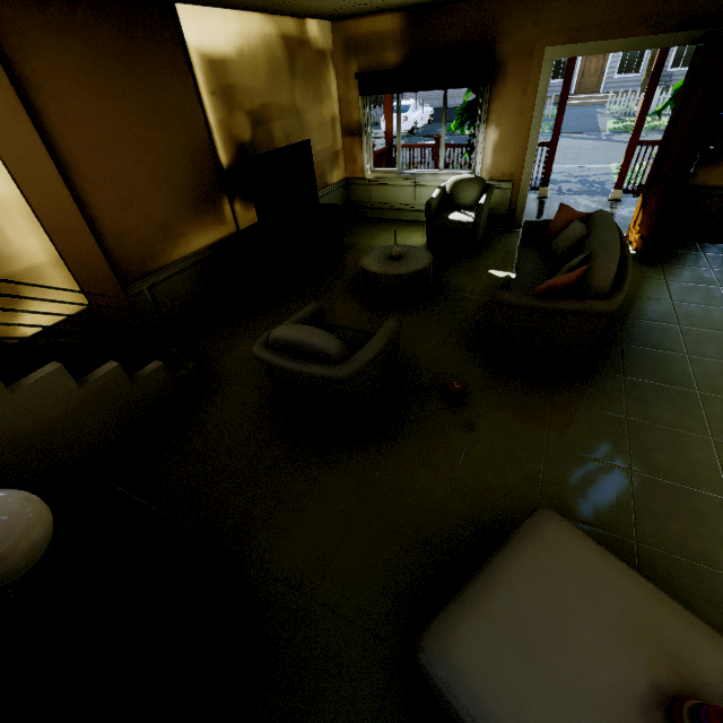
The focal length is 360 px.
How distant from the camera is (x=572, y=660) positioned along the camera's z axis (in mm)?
1338

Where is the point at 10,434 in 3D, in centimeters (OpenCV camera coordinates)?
(-208, 43, 215)

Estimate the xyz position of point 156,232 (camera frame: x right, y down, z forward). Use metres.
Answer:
(-2.09, -1.32, 3.69)

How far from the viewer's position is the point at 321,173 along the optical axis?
5953 mm

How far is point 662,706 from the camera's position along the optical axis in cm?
123

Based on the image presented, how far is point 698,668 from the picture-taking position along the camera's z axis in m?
1.29

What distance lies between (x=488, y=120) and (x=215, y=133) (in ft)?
12.3

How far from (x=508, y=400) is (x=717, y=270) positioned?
361 centimetres

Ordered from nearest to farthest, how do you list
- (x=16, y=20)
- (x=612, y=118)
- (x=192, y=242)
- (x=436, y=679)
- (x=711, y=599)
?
1. (x=436, y=679)
2. (x=711, y=599)
3. (x=16, y=20)
4. (x=192, y=242)
5. (x=612, y=118)

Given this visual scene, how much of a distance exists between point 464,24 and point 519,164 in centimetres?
188

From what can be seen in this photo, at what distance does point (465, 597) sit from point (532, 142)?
18.9 feet

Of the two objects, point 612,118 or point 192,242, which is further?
point 612,118

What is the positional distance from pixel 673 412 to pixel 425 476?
194 cm

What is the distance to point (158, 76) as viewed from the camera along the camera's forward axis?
3383 millimetres

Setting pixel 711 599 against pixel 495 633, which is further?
pixel 711 599

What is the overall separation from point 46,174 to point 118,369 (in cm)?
163

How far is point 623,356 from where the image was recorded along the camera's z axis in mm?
3221

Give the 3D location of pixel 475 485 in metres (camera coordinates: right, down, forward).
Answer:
(0.74, 0.80, 2.35)

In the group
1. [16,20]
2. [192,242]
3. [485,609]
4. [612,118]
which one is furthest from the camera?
[612,118]

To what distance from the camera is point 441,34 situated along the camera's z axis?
487 centimetres

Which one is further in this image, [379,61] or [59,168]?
[379,61]

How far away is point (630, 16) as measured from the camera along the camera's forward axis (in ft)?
13.3

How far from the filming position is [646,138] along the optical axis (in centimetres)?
1388
